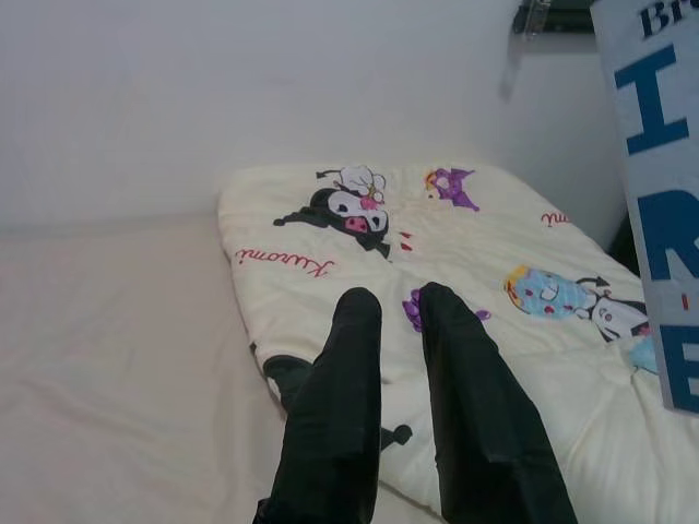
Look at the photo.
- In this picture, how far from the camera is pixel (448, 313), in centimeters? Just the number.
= 8.6
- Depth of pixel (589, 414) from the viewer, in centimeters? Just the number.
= 44.2
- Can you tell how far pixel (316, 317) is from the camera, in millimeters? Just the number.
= 570
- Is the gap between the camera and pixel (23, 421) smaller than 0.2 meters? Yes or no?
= no
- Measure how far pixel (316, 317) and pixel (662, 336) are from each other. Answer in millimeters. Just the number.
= 400
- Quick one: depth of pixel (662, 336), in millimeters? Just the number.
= 228
